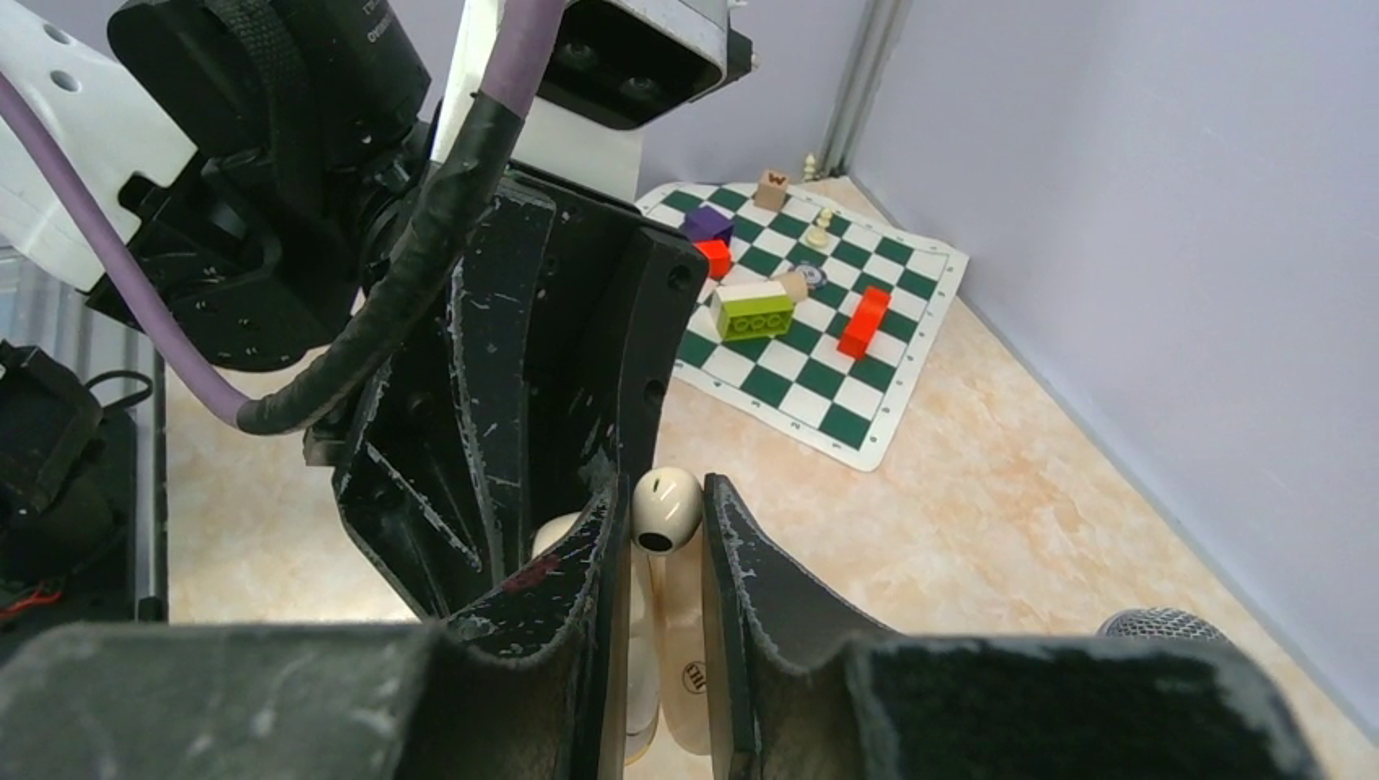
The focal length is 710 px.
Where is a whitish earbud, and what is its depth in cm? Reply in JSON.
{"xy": [667, 496], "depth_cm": 13.7}
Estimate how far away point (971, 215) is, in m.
0.731
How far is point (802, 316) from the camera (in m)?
0.671
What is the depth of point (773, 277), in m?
0.701
